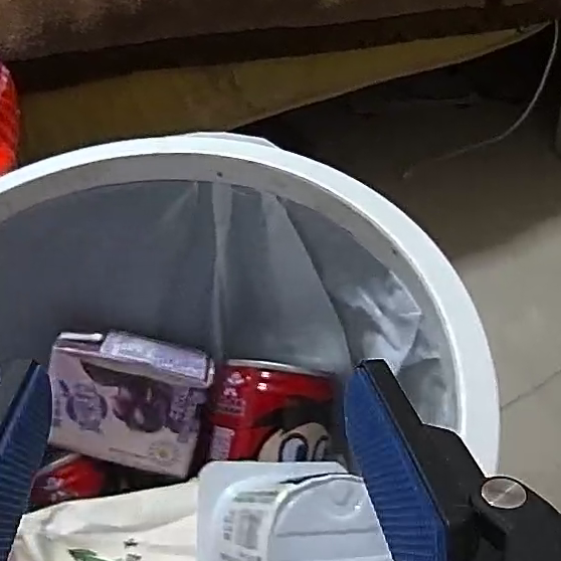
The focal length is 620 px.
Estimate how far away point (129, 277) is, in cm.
27.8
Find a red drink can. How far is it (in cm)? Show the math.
Position in the image: (265, 408)
Endpoints: (269, 461), (271, 363)
Span in the image = √((271 - 269)² + (461 - 363)²) = 98 px
Physical span ≈ 3.9 cm
Depth = focal length × physical span / span in the image = 620 × 3.9 / 98 = 24.7 cm
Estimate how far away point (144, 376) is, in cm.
25.5
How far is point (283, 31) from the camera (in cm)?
67.9
